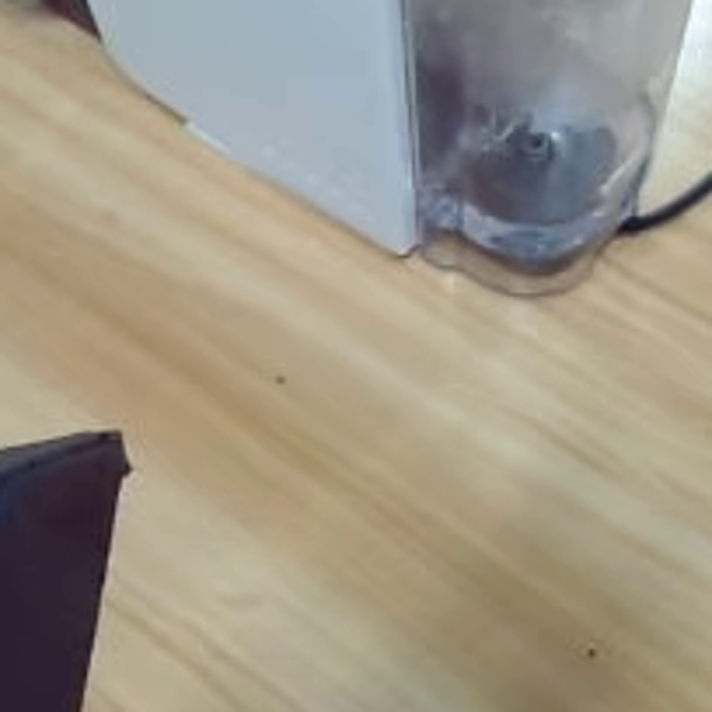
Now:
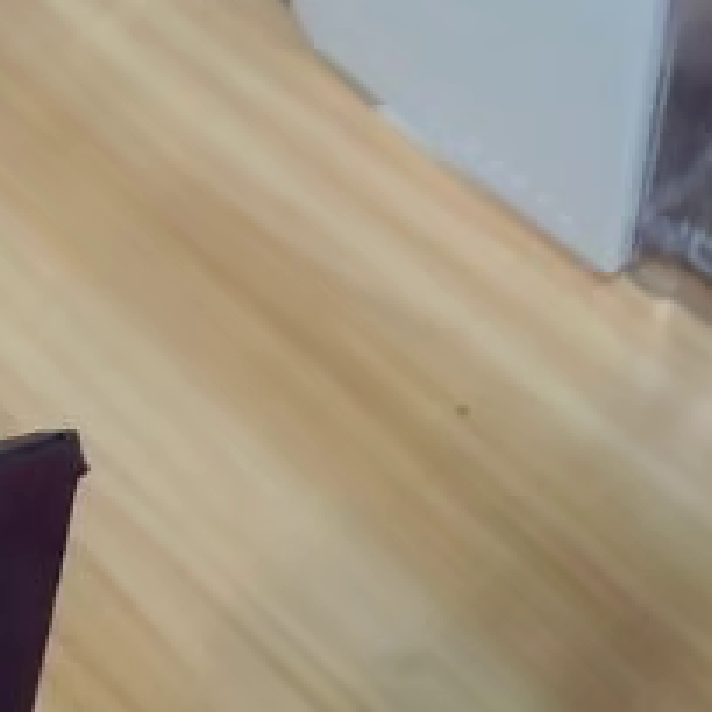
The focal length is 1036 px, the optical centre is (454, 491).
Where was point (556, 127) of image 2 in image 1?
[334, 123]
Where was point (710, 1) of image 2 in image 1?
[428, 3]
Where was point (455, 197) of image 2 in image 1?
[262, 198]
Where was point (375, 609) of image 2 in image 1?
[211, 553]
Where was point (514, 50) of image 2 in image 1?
[289, 59]
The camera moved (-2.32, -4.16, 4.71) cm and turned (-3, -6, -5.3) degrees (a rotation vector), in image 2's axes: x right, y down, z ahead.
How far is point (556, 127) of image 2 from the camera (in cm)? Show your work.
Same point in image 1: (334, 123)
Lens distortion: small
Corrected for the turn = (334, 123) rotated by (3, 6, 5.3) degrees = (479, 58)
Parallax in x = 479 - 556 = -77 px
Pixels from centre = 479 - 454 = 25 px
Depth = (focal length · move right - pixels from centre · move ahead) / parallax = (1036 · (-2.32) - 25 · 4.71) / (-77) = (-2403.52 - 117.75) / (-77) = -2521.27 / (-77) = 32.7 cm
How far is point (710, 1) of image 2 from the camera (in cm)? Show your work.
Same point in image 1: (428, 3)
Lens distortion: small
Corrected for the turn = (428, 3) rotated by (3, 6, 5.3) degrees = (587, -63)
Parallax in x = 587 - 710 = -123 px
Pixels from centre = 587 - 454 = 133 px
Depth = (focal length · move right - pixels from centre · move ahead) / parallax = (1036 · (-2.32) - 133 · 4.71) / (-123) = (-2403.52 - 626.43) / (-123) = -3029.95 / (-123) = 24.6 cm
